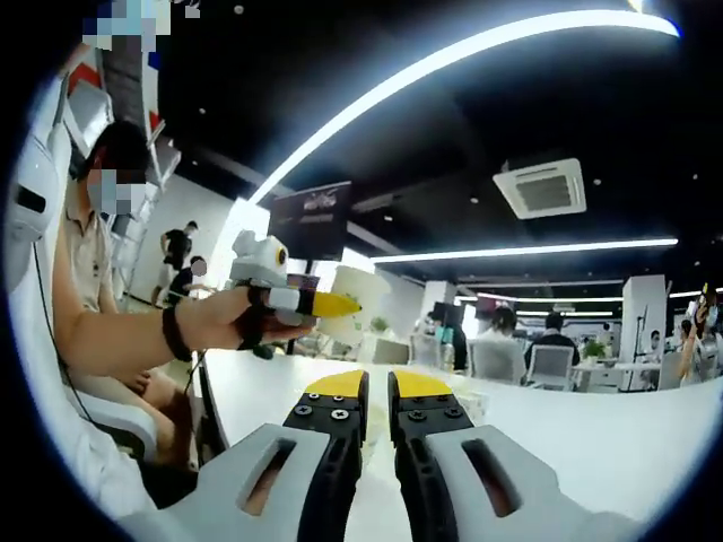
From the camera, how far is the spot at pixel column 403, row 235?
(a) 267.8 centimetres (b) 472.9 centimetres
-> (b)
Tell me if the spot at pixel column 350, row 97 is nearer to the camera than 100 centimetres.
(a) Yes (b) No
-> (b)
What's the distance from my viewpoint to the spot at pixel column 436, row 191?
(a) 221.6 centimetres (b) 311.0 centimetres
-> (b)
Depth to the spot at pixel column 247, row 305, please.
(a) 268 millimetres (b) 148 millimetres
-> (a)
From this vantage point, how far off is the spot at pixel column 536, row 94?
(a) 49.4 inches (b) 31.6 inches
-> (a)
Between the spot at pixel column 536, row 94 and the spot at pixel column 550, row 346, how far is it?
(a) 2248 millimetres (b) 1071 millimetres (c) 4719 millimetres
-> (a)
